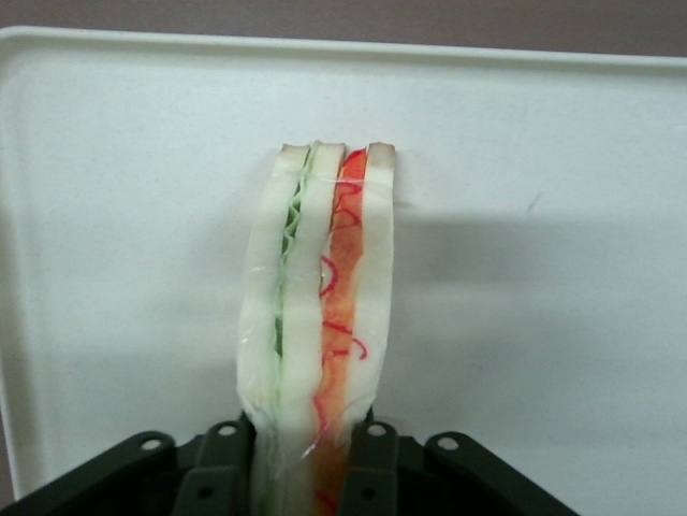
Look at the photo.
Tell me which way, left or right, the TCP should go for the tray located at (558,140). -> right
Seen from my wrist camera, is the tray located at (558,140) above or below my line, and how far in centimeters? No need to be exact. Positive means up. -> 10
Would the hand remain short of the tray located at (558,140) following a 2 centimeters forward move along its axis? -> yes
